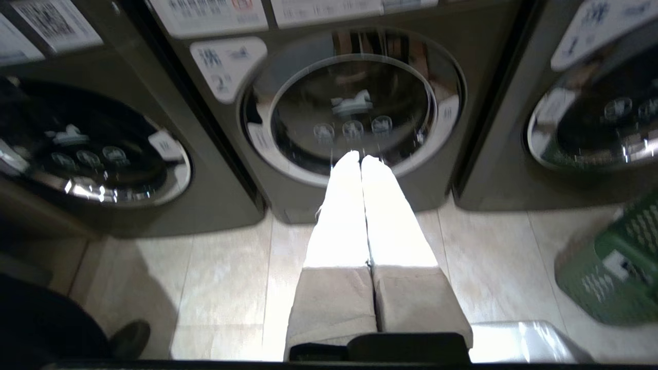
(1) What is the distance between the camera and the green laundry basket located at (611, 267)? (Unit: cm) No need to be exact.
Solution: About 95 cm.
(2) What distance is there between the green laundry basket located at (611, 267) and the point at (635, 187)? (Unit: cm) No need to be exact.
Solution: About 35 cm.
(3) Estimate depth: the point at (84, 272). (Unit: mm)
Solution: About 1349 mm.
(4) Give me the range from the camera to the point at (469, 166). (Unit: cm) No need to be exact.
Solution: About 109 cm.
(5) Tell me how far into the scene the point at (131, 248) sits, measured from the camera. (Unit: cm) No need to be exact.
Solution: About 137 cm.
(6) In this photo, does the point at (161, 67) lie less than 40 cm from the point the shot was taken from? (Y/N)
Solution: N.
